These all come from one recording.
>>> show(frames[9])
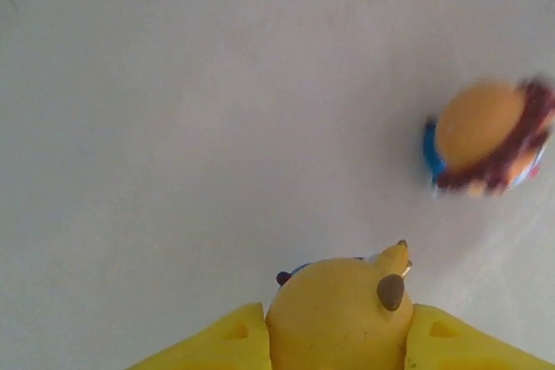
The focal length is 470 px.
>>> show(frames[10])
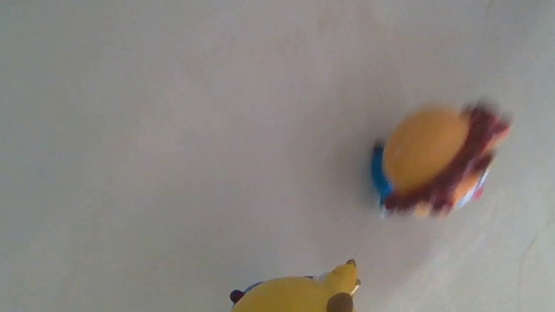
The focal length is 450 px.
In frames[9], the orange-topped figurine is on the right.
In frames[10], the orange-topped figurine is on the right.
